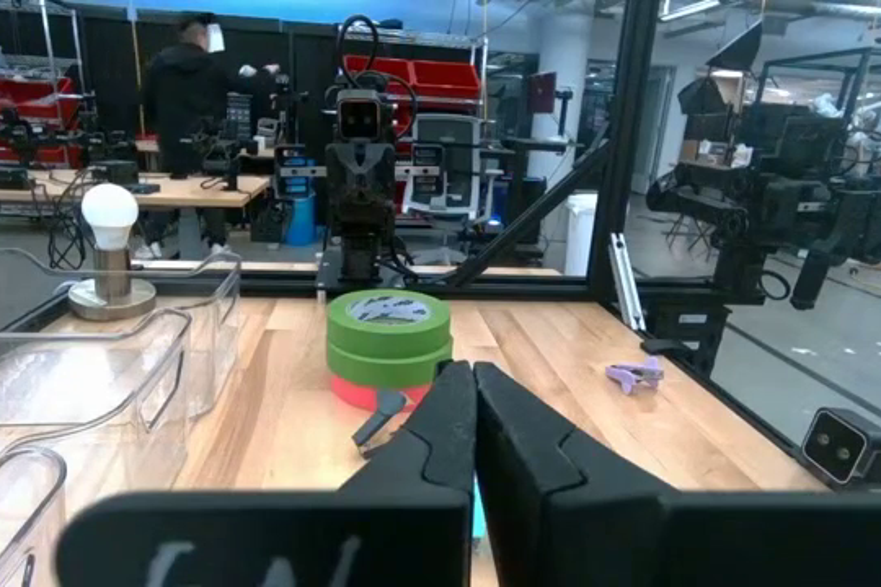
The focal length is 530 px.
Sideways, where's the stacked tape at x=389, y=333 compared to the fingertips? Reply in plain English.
The left/right displacement of the stacked tape at x=389, y=333 relative to the tool tip is 4.4 cm to the left.

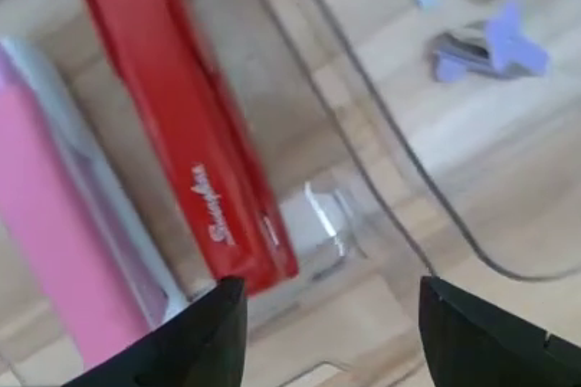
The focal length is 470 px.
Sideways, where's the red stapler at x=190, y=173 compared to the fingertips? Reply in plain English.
The left/right displacement of the red stapler at x=190, y=173 relative to the tool tip is 5.5 cm to the left.

